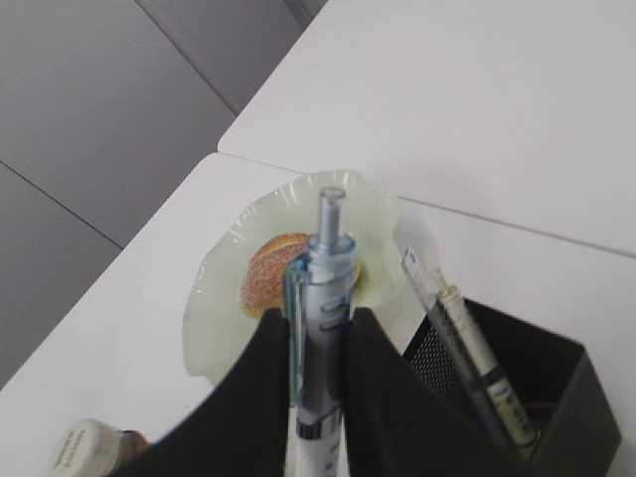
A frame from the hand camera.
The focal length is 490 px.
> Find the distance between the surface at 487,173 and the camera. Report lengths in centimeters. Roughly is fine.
about 43 centimeters
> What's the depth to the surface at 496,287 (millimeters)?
about 357 millimeters
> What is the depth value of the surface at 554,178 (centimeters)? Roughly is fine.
about 39 centimeters
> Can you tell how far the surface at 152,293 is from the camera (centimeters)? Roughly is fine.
about 61 centimeters
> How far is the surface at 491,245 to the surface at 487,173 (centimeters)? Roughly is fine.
about 8 centimeters
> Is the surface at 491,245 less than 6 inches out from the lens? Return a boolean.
false
